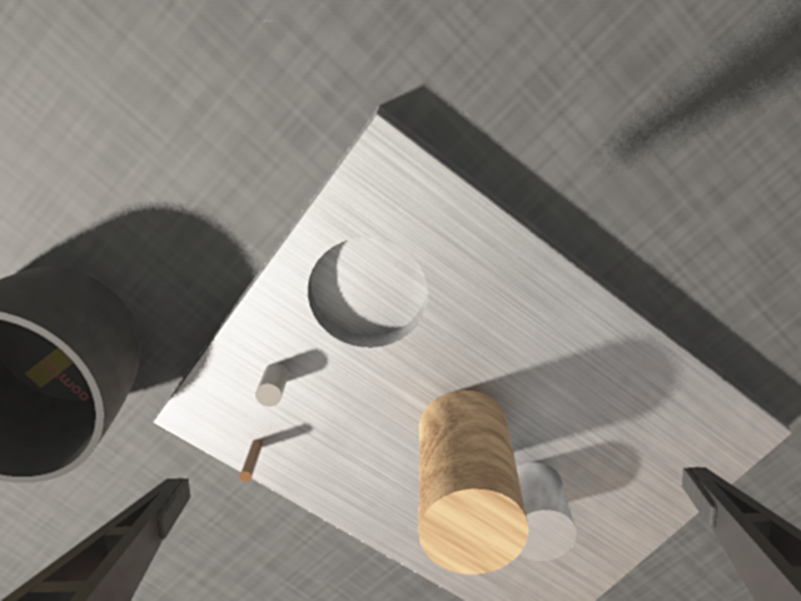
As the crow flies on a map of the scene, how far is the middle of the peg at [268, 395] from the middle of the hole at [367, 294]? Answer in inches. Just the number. 2
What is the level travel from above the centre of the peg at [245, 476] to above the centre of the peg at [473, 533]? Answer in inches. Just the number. 3
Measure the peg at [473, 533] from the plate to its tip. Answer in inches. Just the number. 2
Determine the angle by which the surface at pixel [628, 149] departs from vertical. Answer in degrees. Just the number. 90
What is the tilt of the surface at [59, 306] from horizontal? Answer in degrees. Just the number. 88
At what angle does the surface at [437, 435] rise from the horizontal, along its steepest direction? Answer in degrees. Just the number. 90
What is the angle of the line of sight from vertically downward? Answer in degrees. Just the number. 24
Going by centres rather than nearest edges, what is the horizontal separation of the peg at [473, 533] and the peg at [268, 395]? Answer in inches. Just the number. 3
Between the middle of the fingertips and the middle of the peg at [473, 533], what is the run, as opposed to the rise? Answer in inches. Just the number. 2
